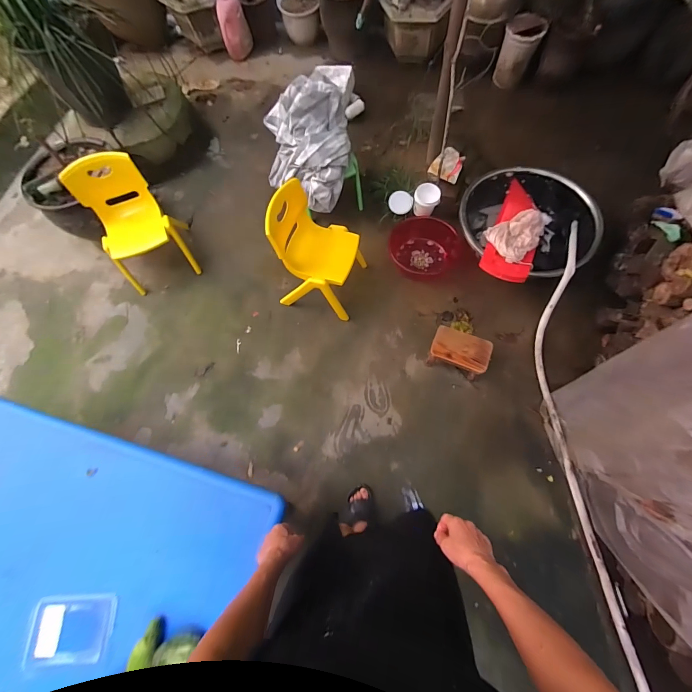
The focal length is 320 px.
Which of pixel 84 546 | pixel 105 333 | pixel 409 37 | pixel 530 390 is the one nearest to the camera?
pixel 84 546

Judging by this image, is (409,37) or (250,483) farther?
(409,37)

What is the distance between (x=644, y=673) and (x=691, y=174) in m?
1.64

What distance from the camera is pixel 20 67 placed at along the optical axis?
1.59 m

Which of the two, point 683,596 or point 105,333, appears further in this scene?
point 105,333

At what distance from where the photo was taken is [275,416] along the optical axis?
139.2cm

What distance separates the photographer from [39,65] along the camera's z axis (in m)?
1.40

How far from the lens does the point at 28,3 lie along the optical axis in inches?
49.40

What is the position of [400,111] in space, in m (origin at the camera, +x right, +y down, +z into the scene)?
(0.319, -1.379, 1.895)

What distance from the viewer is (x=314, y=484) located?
129.8 cm

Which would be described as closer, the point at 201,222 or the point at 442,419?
the point at 442,419

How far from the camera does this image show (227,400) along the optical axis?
1.42m

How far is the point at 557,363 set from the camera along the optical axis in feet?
4.57

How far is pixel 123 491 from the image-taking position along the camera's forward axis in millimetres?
1175

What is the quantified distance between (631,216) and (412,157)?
3.557ft

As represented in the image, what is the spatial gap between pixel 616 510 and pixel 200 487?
4.724ft

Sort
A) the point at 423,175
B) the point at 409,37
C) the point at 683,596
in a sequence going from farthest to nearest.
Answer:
the point at 409,37, the point at 423,175, the point at 683,596

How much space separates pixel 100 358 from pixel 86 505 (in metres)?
0.70

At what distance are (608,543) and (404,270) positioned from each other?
1.31m

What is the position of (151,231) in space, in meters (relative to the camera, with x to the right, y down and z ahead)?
(-0.909, -0.535, 1.508)

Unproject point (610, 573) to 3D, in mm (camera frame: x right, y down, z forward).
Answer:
(896, 773, 1092)

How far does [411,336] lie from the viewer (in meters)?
1.64

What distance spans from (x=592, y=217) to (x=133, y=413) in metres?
2.21
